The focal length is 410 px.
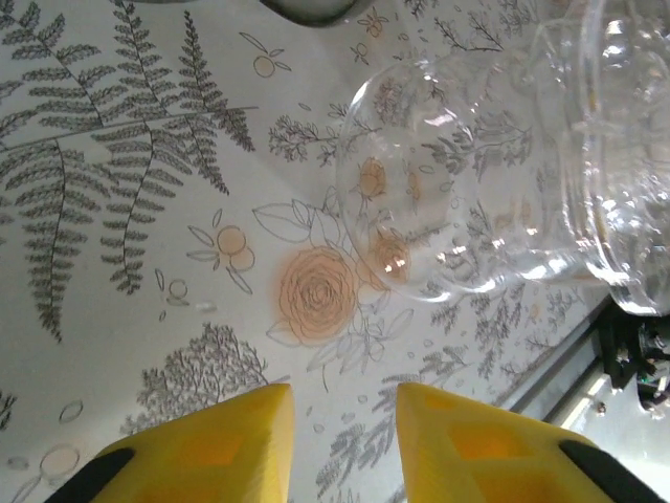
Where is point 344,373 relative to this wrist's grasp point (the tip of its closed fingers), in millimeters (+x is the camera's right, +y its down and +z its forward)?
(1, 18, 83)

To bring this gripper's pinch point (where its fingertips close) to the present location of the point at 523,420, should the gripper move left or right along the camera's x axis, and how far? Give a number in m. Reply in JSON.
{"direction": "right", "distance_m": 0.031}

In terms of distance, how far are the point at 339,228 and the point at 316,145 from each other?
3.6 cm

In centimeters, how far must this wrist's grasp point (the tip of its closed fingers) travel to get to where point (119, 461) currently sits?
4.8

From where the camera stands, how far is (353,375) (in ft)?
0.591

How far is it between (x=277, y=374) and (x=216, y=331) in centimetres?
3.1

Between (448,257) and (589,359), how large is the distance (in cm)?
20.2

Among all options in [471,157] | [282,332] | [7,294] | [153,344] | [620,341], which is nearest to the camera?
[7,294]

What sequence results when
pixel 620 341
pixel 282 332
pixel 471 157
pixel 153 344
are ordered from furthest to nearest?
pixel 620 341
pixel 471 157
pixel 282 332
pixel 153 344

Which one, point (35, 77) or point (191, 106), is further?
point (191, 106)

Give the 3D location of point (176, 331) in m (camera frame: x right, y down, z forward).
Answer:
(-0.054, 0.026, 0.134)

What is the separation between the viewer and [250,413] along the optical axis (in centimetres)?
7.6

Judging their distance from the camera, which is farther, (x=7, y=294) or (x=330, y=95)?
(x=330, y=95)

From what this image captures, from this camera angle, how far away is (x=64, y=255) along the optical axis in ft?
0.380

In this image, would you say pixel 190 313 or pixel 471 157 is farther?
pixel 471 157

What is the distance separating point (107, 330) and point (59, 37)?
85mm

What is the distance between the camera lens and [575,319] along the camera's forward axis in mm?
312

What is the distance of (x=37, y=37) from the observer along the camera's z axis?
0.366 ft

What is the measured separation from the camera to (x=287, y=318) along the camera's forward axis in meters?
0.160

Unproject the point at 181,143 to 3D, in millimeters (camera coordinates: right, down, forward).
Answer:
(-52, -36, 135)

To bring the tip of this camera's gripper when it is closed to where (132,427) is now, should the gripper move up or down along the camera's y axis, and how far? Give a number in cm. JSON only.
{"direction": "down", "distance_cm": 2.0}

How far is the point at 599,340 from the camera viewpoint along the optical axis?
1.116 feet

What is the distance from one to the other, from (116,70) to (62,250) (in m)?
0.057

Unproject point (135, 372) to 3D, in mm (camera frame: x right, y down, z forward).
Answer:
(-64, 38, 127)

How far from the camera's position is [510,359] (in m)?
0.257

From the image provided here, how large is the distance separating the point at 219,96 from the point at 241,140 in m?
0.016

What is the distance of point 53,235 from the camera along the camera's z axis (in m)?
0.114
